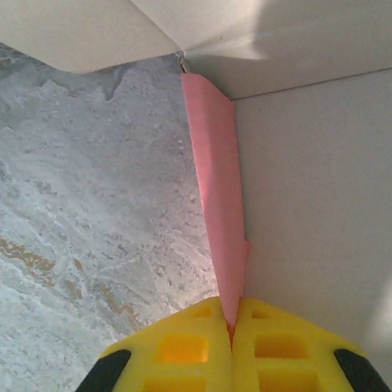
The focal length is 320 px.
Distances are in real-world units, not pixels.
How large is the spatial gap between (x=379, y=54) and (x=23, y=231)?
0.138 meters

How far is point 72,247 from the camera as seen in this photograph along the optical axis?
0.124 m

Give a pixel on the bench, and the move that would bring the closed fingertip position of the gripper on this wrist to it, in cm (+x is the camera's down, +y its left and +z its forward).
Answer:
[59, 212], offset (-2.9, 6.2, 3.4)

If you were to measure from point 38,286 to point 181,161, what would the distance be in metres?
0.075

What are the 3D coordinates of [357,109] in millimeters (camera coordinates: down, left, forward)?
(-26, -48, 91)

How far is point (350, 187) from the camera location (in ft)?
0.302

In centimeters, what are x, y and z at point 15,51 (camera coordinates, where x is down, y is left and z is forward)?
(-5.8, 7.3, 13.6)

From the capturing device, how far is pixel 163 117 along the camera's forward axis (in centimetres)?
11.3

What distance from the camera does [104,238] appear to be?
120 mm

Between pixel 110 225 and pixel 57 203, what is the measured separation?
0.025m

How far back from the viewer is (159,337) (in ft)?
0.227

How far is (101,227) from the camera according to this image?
0.394ft

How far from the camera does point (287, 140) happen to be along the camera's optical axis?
0.098 meters

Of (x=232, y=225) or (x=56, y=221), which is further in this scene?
(x=56, y=221)

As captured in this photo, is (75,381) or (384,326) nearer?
(384,326)

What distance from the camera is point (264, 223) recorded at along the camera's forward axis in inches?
3.95

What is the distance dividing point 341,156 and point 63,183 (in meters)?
0.100
